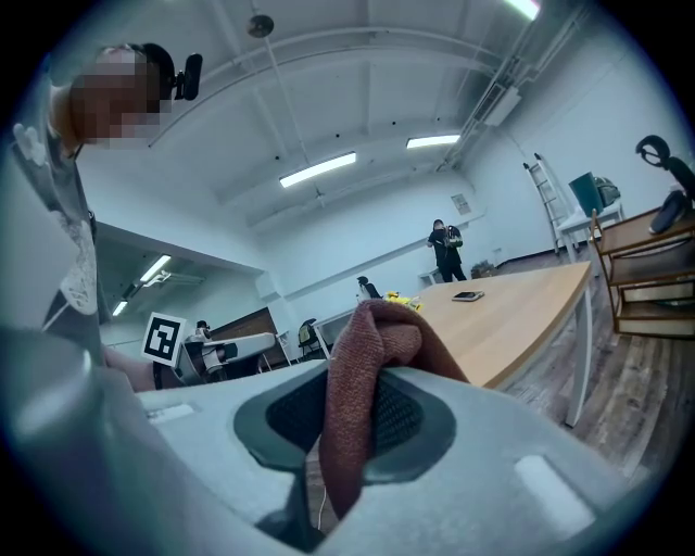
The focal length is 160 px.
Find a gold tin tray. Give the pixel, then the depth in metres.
Not in frame.

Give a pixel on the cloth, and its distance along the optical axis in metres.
(367, 364), 0.08 m

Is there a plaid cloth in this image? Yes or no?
No.

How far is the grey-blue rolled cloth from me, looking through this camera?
Not in frame.

